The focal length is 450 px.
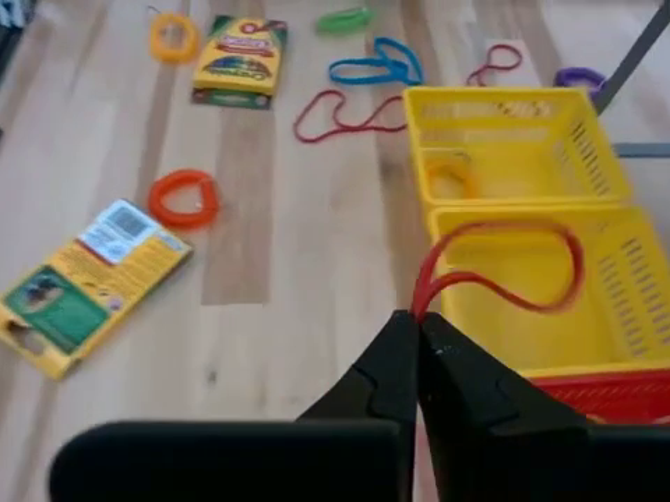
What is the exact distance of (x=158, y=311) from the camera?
12.31 inches

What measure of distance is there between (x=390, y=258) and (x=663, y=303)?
0.599ft

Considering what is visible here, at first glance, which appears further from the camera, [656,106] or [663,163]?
[656,106]

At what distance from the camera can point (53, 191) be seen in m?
0.359

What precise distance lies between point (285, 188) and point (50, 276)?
169 millimetres

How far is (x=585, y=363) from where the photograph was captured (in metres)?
0.295

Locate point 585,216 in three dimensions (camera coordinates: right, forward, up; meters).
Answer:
(0.174, 0.300, 0.024)

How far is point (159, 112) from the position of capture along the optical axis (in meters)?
0.404

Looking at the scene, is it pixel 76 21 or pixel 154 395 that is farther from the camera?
pixel 76 21

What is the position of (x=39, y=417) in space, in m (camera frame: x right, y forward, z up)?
(-0.170, 0.278, -0.097)

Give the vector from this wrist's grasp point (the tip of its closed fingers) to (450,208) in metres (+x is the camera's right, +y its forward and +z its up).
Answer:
(0.055, 0.183, 0.047)

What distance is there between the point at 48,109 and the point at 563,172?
1.432ft

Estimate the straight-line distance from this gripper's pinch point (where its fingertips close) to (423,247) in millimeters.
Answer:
241

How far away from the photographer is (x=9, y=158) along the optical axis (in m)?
0.373

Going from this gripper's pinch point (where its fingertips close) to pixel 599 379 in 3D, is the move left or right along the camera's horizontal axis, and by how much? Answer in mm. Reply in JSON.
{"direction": "right", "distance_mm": 125}

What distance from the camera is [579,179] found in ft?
1.137

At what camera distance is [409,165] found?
1.256ft

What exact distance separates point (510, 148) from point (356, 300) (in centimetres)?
19.9

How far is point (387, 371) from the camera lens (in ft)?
0.240

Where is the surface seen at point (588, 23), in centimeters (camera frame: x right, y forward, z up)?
(29.4, 49.9, 26.5)

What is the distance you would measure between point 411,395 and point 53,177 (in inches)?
15.06

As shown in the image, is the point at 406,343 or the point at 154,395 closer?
the point at 406,343

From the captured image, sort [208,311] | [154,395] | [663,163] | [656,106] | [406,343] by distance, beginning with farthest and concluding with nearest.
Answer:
[656,106], [663,163], [208,311], [154,395], [406,343]

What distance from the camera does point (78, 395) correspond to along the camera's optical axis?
284mm

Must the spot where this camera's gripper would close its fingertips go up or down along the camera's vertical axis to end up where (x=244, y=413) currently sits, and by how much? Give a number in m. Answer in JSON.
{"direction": "down", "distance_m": 0.080}

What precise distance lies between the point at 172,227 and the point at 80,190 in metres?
0.080

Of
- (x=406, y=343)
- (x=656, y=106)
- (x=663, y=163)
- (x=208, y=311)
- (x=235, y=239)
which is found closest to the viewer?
(x=406, y=343)
